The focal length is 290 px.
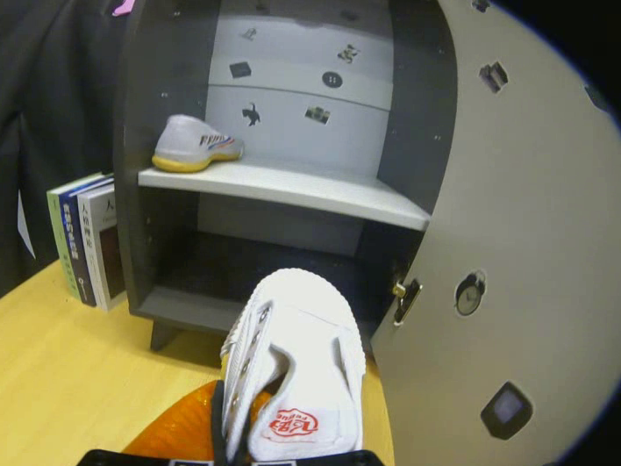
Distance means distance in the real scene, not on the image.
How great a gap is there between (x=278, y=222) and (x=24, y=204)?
83.7 centimetres

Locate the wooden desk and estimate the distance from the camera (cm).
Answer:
[45, 382], 22.2 cm

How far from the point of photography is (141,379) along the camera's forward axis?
0.300 metres

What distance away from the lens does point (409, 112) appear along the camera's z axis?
40.4 centimetres

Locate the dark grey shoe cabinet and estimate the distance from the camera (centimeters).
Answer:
(158, 118), 29.4 centimeters

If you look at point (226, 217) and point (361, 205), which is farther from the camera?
point (226, 217)

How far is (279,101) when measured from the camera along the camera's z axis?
19.19 inches

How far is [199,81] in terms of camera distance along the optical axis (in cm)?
40.7

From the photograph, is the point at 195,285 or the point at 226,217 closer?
the point at 195,285

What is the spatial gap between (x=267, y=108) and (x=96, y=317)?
54.3 centimetres

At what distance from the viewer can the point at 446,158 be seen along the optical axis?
11.56 inches

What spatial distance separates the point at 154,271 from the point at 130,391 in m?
0.203

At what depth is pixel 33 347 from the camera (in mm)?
267

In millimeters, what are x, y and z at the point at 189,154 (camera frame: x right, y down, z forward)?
(-127, -105, 289)

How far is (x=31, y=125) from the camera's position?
488 mm

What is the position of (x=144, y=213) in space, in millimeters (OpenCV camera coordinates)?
(-194, -32, 301)

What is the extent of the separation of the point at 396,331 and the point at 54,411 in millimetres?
462

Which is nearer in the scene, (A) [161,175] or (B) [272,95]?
(A) [161,175]

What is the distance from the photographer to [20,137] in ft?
1.589
